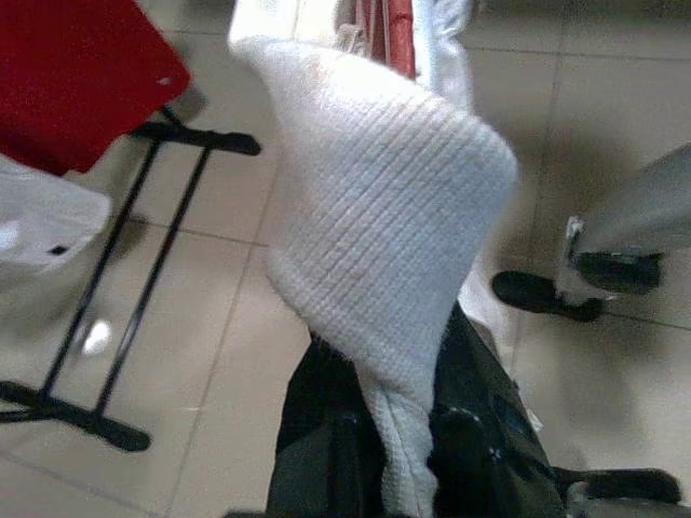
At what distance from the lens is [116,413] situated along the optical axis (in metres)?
0.885

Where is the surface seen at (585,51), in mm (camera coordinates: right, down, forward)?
(493, -436, 933)

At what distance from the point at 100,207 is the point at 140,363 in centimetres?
34.1

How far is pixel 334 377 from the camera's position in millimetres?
64

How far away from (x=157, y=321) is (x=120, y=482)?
317 mm

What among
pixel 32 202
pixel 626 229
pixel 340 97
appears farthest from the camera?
pixel 32 202

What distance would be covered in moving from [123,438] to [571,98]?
1.131 meters

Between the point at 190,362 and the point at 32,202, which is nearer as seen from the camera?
the point at 32,202

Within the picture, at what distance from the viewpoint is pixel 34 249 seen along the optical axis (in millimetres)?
705

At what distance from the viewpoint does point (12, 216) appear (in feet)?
2.114

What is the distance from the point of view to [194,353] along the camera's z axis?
0.886 meters

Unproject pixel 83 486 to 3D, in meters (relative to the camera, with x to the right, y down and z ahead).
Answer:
(-0.531, 0.453, 0.862)

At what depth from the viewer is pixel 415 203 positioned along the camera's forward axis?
0.056 meters

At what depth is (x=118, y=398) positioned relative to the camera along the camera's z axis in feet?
2.919

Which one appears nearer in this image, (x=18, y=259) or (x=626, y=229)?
(x=626, y=229)

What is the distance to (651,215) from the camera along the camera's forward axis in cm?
39.8

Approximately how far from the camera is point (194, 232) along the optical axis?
0.955 m

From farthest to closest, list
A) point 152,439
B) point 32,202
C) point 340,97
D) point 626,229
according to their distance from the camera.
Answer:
1. point 152,439
2. point 32,202
3. point 626,229
4. point 340,97

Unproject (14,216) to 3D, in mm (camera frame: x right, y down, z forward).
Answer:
(-500, -60, 646)

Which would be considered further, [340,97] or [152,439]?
[152,439]

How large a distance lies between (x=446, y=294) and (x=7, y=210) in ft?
2.535

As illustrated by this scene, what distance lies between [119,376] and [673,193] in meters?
0.968

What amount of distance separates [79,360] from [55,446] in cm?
17.3
